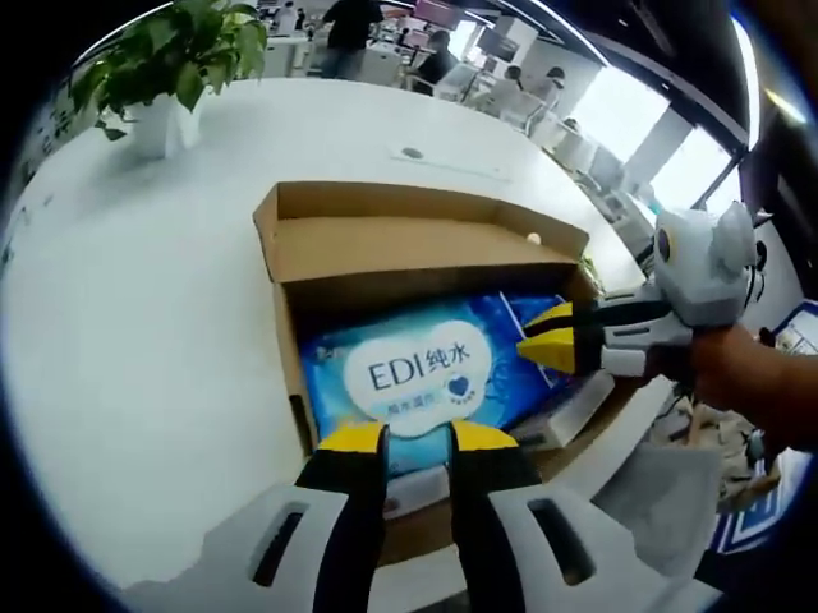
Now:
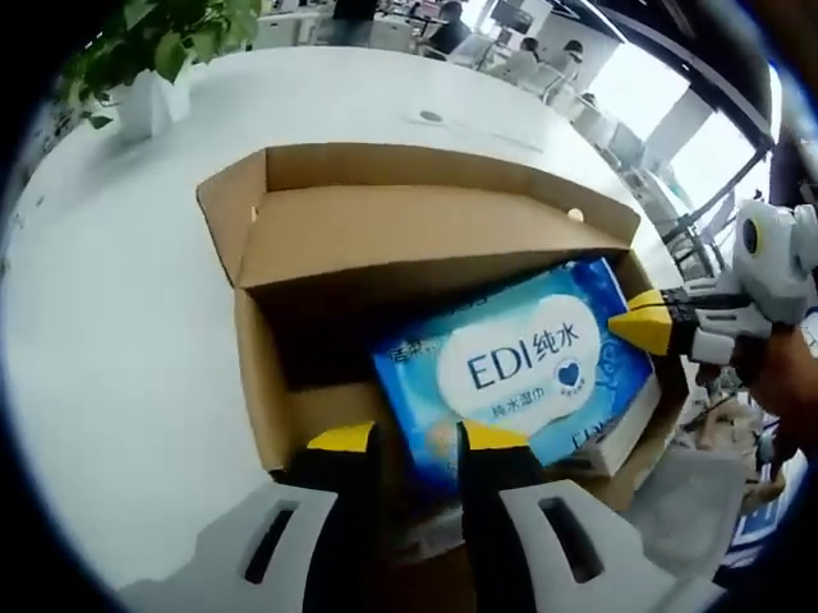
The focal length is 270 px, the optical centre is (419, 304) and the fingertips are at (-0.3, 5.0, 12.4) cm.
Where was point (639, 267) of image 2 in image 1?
[587, 278]
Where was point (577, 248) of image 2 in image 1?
[531, 263]
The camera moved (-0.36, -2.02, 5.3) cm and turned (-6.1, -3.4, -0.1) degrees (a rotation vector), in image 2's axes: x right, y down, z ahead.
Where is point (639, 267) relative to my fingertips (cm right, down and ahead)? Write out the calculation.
In image 1: (587, 278)
Lens distortion: too large to triangulate
Depth by eye ≈ 18.7 cm
Right of the camera ≈ 20.5 cm
Down from the camera ≈ -3.4 cm
Offset = (right, down, depth) - fingertips = (20.5, -3.4, 18.7) - (-0.3, 5.0, 12.4) = (20.8, -8.4, 6.3) cm
Between the fingers? no
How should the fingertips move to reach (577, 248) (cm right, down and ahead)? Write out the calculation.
In image 1: (531, 263)
Lens distortion: too large to triangulate
Depth by eye ≈ 15.3 cm
Right of the camera ≈ 10.4 cm
Down from the camera ≈ -3.7 cm
Offset = (right, down, depth) - fingertips = (10.4, -3.7, 15.3) - (-0.3, 5.0, 12.4) = (10.7, -8.7, 2.9) cm
Between the fingers? no
